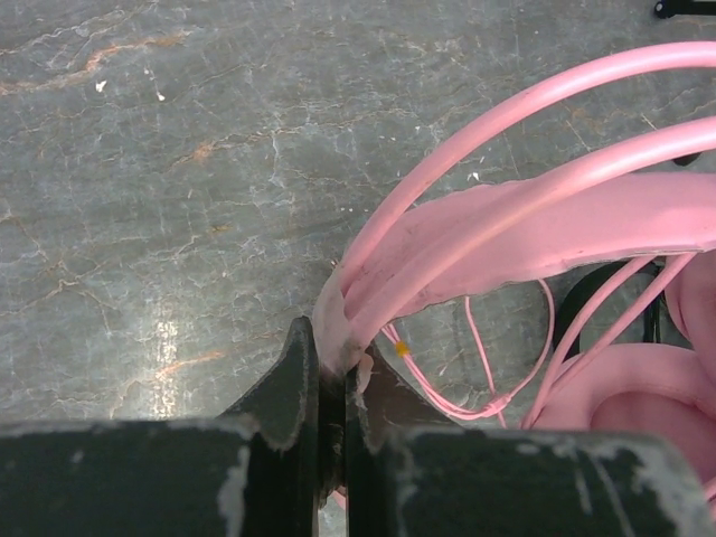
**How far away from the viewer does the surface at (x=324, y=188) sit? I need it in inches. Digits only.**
16.6

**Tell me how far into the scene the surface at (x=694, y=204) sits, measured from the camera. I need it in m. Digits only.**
0.108

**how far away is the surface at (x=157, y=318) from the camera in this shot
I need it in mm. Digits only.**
381

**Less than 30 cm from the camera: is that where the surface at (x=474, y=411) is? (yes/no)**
no

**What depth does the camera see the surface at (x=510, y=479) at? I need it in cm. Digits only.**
3.3

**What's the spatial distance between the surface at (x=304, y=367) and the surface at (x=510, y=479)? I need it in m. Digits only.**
0.067

